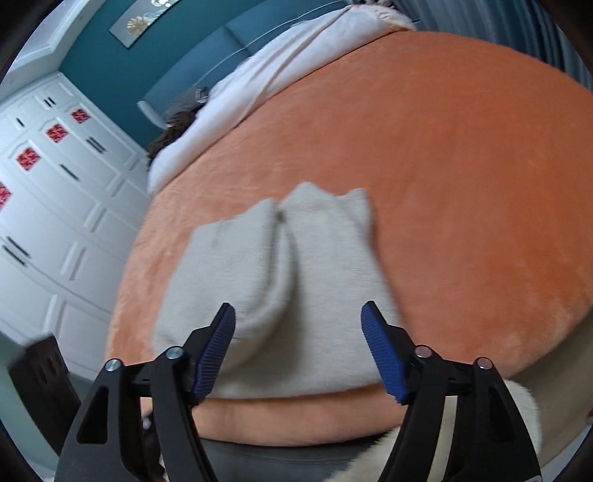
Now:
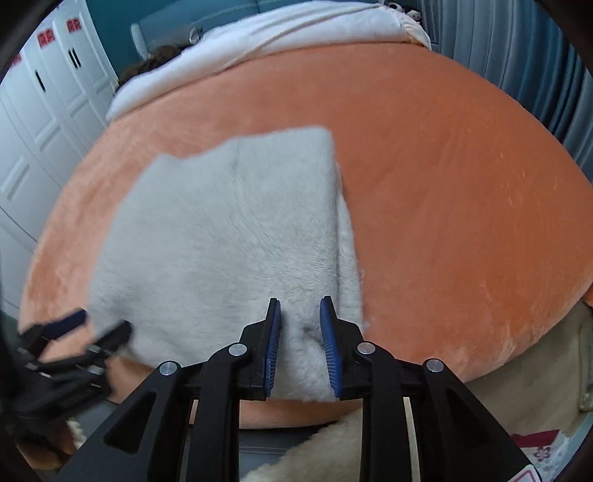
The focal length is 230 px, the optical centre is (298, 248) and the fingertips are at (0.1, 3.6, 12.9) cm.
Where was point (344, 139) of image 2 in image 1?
[365, 161]
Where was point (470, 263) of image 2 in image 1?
[505, 245]
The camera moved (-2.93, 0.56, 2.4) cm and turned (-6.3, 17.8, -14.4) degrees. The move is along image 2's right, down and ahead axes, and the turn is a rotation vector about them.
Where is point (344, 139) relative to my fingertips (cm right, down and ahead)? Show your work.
Same point in image 1: (365, 161)
Lens distortion: too large to triangulate
Estimated depth ~ 28.3 cm
Right of the camera ~ 6.3 cm
Down from the camera ~ -14.9 cm
From the fingertips = (right, down, depth) - fingertips = (6.3, -14.9, 28.3) - (0.1, 3.6, 12.9) = (6.2, -18.5, 15.4) cm
Between the fingers? no
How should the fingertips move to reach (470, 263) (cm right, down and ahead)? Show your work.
Same point in image 1: (505, 245)
Lens distortion: too large to triangulate
Estimated depth ~ 17.3 cm
Right of the camera ~ 16.4 cm
Down from the camera ~ 1.3 cm
From the fingertips = (right, down, depth) - fingertips = (16.4, 1.3, 17.3) - (0.1, 3.6, 12.9) = (16.3, -2.3, 4.4) cm
Between the fingers? no
